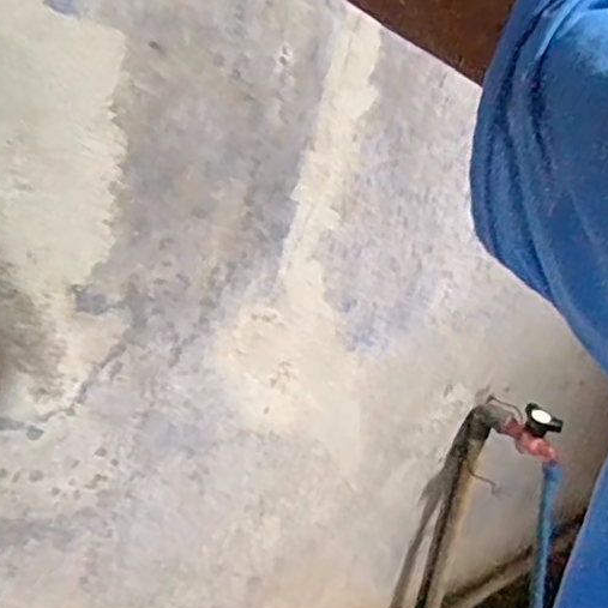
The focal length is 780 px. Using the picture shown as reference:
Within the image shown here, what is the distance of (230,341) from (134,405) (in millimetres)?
100

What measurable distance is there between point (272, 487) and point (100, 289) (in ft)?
1.155

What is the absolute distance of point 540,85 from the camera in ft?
1.004

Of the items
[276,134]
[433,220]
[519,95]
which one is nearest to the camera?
[519,95]

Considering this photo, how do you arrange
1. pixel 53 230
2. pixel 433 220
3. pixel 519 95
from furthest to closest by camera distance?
pixel 433 220 → pixel 53 230 → pixel 519 95

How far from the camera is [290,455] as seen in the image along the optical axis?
836 millimetres

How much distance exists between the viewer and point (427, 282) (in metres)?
0.825

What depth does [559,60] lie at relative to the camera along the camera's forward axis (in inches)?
11.77

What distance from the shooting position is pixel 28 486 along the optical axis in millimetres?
647

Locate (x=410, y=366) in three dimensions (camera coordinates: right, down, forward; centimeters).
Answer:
(12.2, 7.1, 88.3)

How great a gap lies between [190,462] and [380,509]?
0.357m

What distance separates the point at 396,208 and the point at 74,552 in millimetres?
435

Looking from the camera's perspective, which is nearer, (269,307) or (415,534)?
(269,307)

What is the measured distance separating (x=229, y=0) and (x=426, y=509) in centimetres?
78.7

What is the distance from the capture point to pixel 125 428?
678mm

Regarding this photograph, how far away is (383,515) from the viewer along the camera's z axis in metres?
1.020

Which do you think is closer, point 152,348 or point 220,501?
point 152,348

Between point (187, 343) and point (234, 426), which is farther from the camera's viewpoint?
point (234, 426)

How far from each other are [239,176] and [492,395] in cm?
54.3

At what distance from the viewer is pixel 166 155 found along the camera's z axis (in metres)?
0.566

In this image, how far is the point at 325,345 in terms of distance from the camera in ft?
2.547

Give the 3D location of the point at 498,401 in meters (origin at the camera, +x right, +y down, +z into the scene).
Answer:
(0.256, 0.128, 1.017)

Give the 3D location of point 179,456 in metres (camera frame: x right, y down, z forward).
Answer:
(-0.117, 0.143, 0.732)
